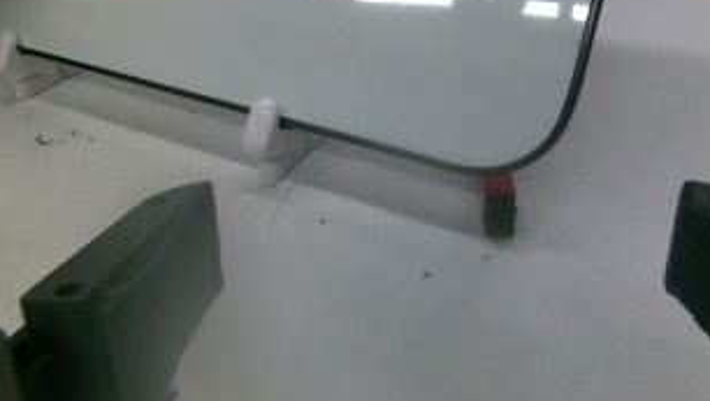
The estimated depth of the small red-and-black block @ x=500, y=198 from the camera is 0.169 m.
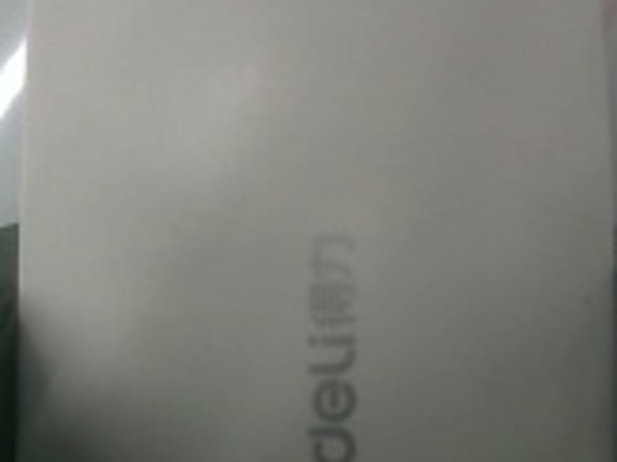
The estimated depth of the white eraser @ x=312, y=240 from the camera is 0.077 m.
